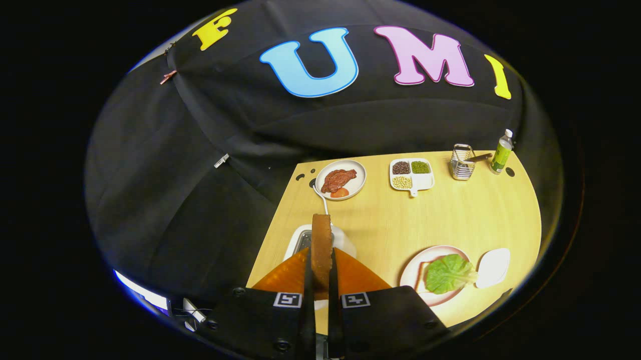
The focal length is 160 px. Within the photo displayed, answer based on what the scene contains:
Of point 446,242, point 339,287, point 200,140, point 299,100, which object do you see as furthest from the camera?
point 200,140

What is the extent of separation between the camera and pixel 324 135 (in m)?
0.681

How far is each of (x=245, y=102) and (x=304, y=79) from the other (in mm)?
293

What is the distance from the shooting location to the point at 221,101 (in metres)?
0.555

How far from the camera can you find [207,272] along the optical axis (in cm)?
58.1

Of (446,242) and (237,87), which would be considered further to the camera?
(237,87)

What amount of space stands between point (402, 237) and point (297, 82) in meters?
0.681

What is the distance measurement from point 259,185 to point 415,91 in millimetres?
974

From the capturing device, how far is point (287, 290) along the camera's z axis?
0.242 ft

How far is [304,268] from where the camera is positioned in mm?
103

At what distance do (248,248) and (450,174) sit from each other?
1.096 meters

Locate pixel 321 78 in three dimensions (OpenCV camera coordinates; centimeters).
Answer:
(-1.2, -43.1, 45.2)

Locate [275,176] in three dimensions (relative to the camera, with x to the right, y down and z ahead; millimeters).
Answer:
(-303, -72, 963)

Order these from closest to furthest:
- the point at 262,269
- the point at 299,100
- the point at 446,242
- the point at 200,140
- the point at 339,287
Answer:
the point at 339,287, the point at 446,242, the point at 262,269, the point at 299,100, the point at 200,140

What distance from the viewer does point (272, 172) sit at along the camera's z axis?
95.0 centimetres

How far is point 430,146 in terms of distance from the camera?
60.0 cm

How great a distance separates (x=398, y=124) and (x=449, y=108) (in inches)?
9.44

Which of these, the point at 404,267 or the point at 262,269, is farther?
the point at 262,269

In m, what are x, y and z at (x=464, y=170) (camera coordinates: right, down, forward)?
(0.477, -0.064, 0.408)

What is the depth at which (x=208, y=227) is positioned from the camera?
2.170 feet

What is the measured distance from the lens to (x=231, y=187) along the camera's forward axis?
2.653 ft

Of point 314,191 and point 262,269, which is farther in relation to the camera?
point 314,191

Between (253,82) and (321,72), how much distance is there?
10.96 inches
